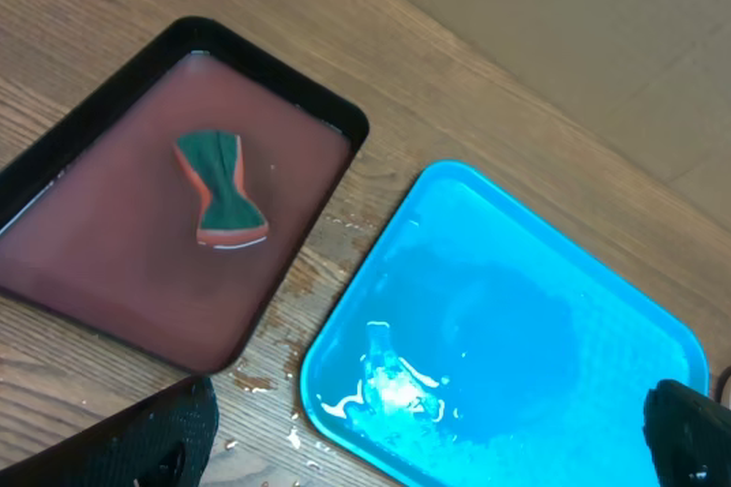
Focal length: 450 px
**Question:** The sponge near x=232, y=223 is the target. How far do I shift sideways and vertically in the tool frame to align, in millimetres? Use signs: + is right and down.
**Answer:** -153, 63

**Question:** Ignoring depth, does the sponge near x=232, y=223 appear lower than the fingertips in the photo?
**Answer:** no

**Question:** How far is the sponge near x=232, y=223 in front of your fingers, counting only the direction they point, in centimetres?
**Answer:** 23.8

